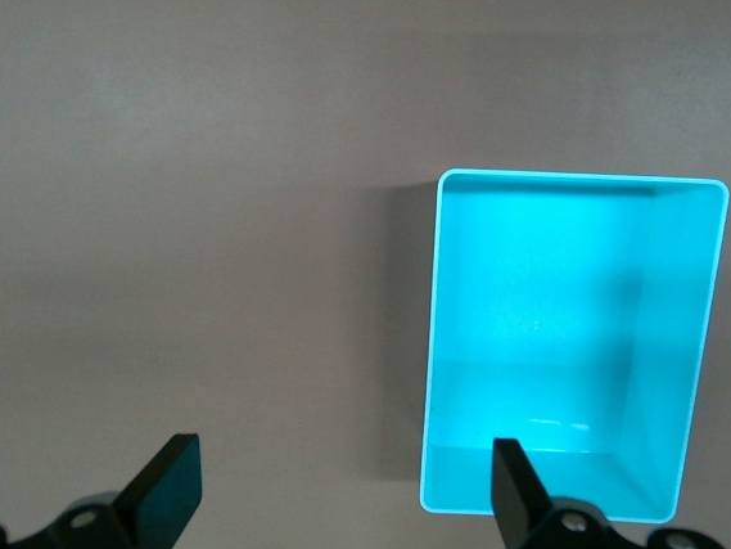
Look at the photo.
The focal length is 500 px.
Find the depth of the point at column 21, row 89. 0.510m
What is the distance between the camera and the point at column 587, row 199? 0.496m
What distance separates the point at column 672, row 310 from the camera? 0.457m
Looking at this photo, what's the depth of the point at column 153, row 271? 0.541m
Which one's nearer, the point at column 496, row 25 or the point at column 265, row 548? the point at column 496, row 25
How far is the point at column 195, row 202 from where the picture was taken? 0.523m
For the log: distance between the point at column 587, row 199 and the point at column 21, row 89? 0.588m
Distance from the point at column 153, row 271 to the point at column 265, row 548? 0.355m
